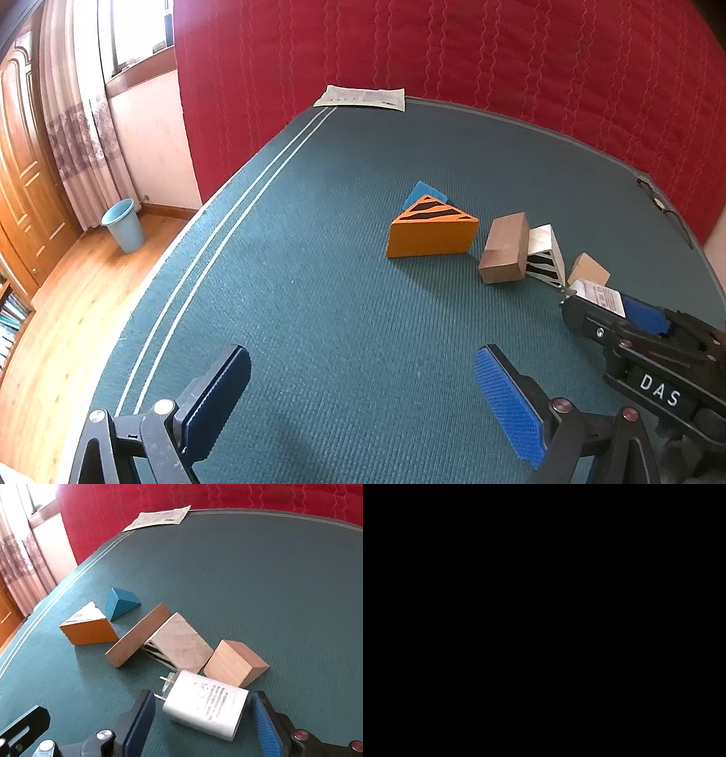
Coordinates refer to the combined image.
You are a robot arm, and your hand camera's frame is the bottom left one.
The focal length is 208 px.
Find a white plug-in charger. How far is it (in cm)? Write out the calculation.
Location: (206, 703)
Edges: (193, 728), (210, 678)
Size in pixels = √((210 − 193)² + (728 − 678)²) = 53 px
Actual size ≈ 3.0 cm
Depth = focal length × actual size / size in pixels = 208 × 3.0 / 53 = 11.8 cm
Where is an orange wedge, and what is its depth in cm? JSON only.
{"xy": [88, 627], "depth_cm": 16.5}
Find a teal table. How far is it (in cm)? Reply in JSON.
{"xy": [301, 600], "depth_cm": 17.9}
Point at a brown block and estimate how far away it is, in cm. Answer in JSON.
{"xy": [138, 635], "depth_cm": 14.8}
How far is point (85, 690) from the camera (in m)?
0.149
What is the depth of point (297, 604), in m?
0.177
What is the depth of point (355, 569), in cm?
20.3
